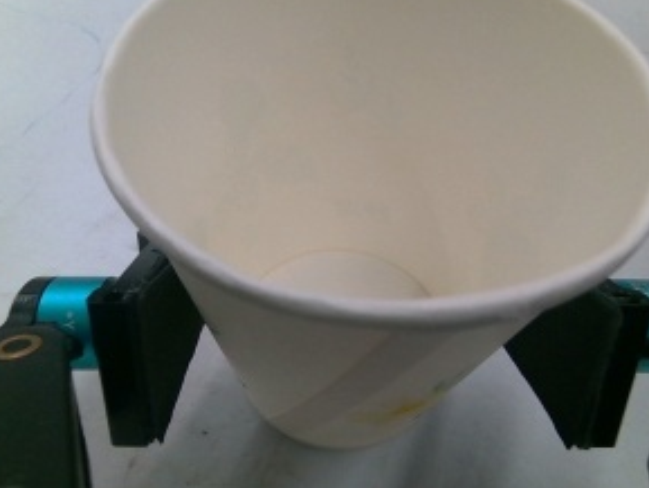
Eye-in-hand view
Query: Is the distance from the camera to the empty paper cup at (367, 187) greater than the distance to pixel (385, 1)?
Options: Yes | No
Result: Yes
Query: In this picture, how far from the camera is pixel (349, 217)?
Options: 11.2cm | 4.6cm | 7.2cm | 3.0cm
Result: 11.2cm
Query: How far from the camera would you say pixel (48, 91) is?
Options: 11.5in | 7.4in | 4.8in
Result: 7.4in
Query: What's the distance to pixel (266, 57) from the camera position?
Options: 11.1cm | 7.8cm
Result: 7.8cm
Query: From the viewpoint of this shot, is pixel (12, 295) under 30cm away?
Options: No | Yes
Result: Yes
